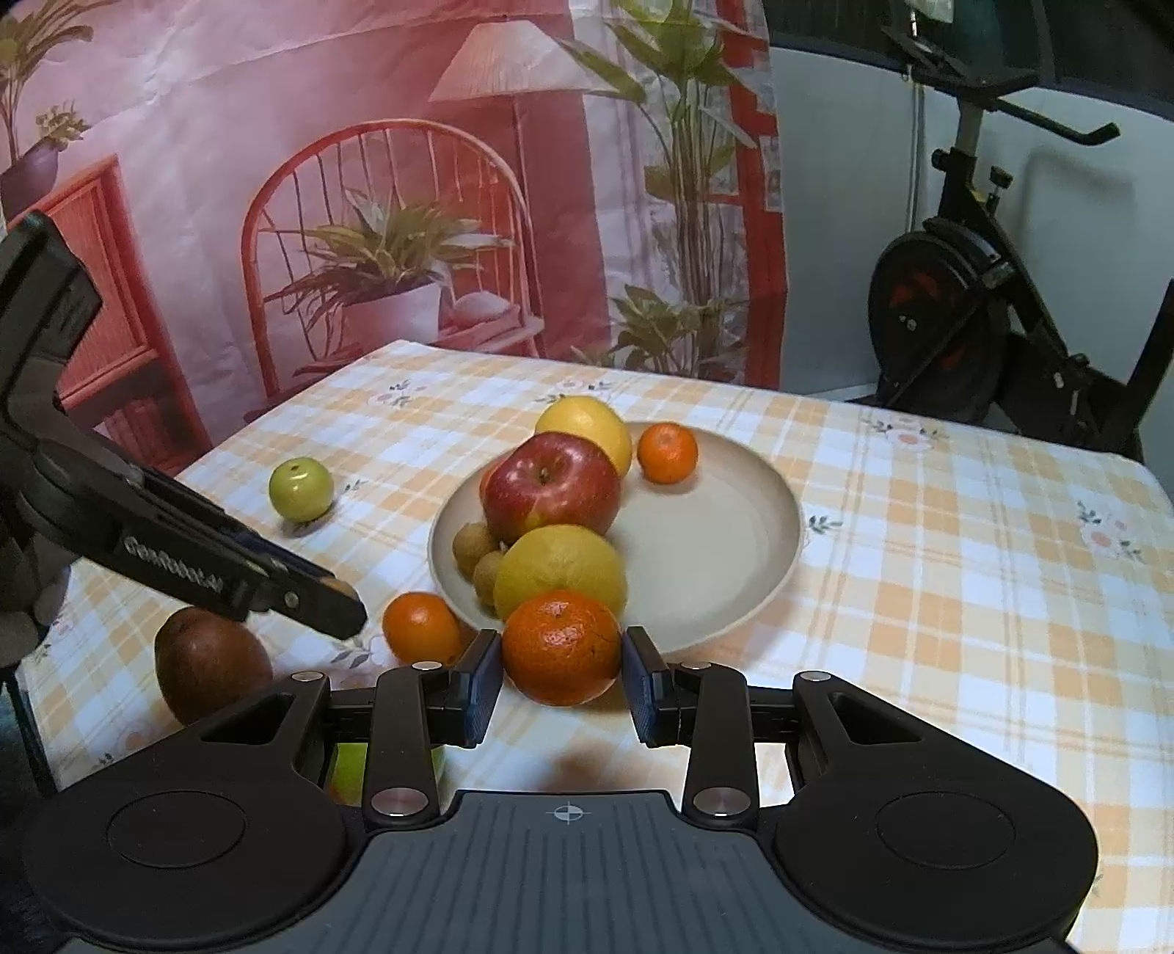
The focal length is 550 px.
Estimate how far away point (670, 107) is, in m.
0.679
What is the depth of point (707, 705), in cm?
8.4
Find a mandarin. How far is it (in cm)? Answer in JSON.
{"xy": [561, 646], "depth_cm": 13.1}
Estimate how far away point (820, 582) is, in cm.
25.6
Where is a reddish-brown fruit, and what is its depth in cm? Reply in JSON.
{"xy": [213, 664], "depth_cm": 20.0}
